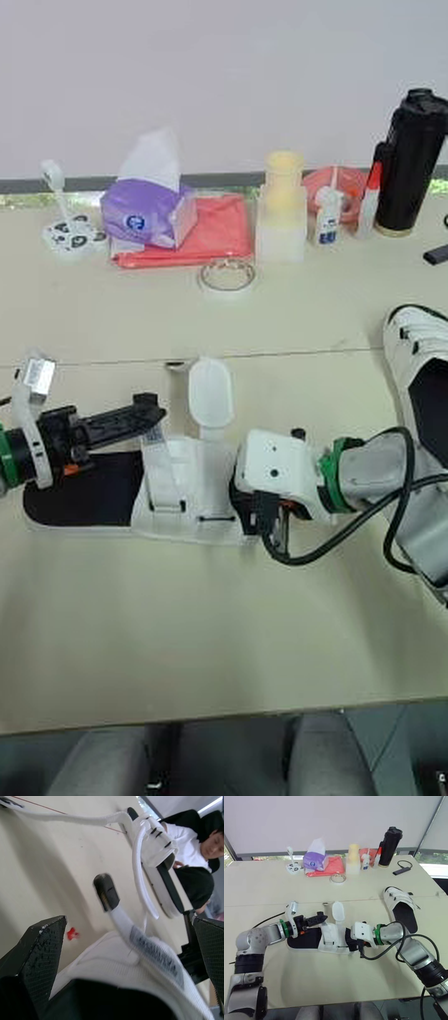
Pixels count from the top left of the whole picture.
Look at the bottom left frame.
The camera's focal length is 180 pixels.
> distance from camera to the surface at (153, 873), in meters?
0.360 m.
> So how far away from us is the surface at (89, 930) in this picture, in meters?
0.173 m.
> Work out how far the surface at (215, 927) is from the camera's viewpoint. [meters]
0.081 m.
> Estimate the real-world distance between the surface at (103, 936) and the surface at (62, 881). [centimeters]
6.5 cm.
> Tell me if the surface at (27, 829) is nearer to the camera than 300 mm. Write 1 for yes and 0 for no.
1
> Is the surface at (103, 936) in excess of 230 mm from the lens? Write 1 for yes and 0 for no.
0
